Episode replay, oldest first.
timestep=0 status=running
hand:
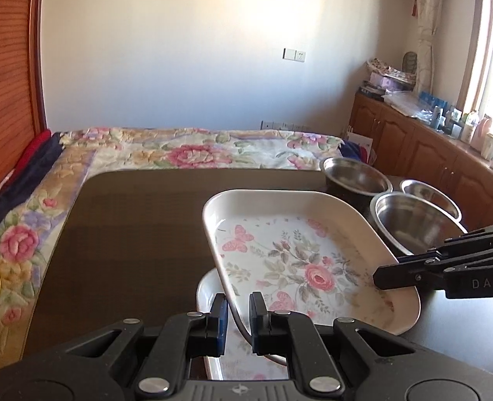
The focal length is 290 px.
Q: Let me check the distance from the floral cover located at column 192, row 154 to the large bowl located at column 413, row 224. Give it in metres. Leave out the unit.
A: 0.97
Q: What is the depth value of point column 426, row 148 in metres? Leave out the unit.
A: 1.49
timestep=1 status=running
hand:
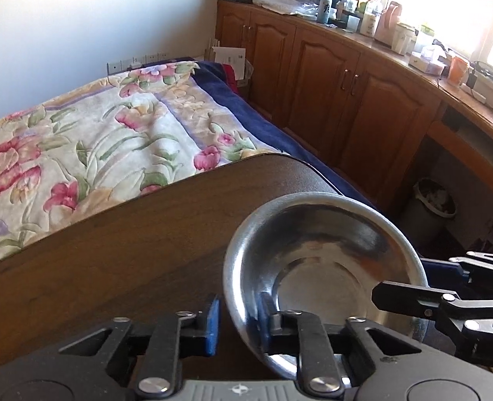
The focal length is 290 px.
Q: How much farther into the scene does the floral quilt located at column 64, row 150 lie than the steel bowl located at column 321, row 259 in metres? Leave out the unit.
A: 0.49
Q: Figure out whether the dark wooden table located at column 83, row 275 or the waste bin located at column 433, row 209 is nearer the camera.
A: dark wooden table
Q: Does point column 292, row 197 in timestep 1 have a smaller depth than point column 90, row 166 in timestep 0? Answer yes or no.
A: Yes
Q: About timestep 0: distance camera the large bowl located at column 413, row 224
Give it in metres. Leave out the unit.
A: 0.39
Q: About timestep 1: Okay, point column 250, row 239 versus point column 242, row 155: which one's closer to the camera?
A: point column 250, row 239
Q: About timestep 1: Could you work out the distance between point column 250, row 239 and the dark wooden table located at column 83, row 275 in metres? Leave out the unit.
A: 0.12
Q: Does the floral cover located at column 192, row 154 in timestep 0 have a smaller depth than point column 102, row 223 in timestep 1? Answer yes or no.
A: No
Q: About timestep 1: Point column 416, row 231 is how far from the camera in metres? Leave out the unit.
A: 1.22
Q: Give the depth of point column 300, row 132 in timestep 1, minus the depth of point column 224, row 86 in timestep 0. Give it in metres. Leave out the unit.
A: -0.52
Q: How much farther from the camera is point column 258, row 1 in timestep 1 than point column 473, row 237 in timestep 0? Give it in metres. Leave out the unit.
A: 1.18
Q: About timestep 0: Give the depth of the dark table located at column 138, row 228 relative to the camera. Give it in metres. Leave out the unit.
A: 0.35
